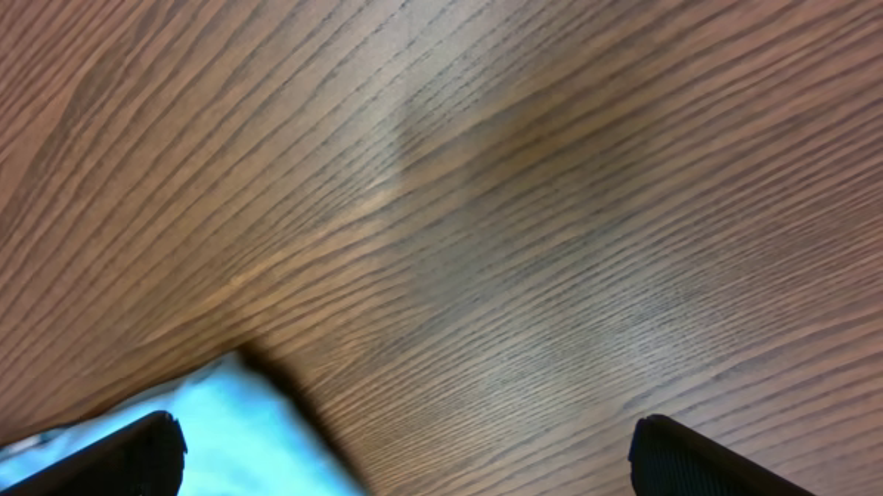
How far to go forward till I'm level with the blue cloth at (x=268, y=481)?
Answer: 5.8 in
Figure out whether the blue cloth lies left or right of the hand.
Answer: left
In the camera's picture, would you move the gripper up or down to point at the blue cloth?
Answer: down
